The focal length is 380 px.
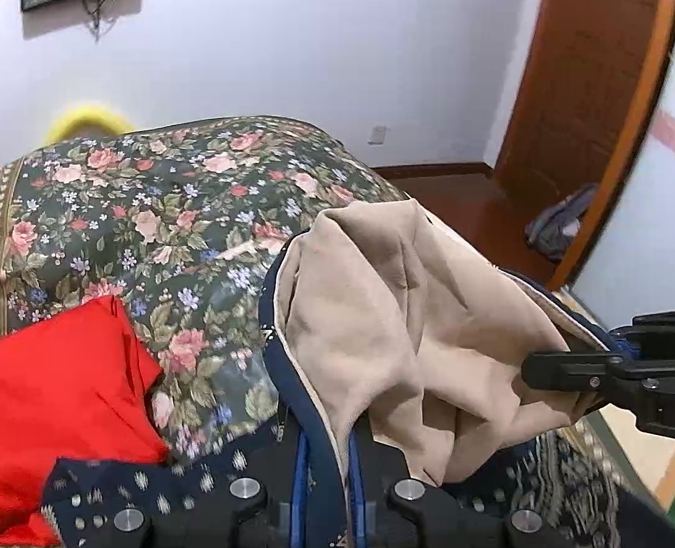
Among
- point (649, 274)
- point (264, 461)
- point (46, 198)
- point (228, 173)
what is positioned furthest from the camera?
point (649, 274)

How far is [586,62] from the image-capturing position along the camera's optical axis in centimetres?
139.7

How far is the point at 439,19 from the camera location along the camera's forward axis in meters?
1.467

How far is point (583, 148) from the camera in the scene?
5.156 feet

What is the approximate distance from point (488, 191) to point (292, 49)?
1.343m

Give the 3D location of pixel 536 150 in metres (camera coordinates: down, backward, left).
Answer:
(-0.721, -1.845, -1.105)

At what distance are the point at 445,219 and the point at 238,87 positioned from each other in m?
1.065

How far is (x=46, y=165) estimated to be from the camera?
18.36 inches

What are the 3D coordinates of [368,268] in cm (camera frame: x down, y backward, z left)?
(-0.2, -12.2, -1.0)

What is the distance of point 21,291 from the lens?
0.377 metres

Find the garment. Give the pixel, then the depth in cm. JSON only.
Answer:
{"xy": [390, 318], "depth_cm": 12.0}

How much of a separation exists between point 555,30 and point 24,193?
90.01 inches

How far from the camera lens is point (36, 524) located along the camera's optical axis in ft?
0.615

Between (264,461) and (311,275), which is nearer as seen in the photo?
(264,461)

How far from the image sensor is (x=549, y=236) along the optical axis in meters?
1.512

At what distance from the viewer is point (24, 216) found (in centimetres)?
40.0

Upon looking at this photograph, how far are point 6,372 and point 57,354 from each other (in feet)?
0.224

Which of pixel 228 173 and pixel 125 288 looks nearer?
pixel 125 288
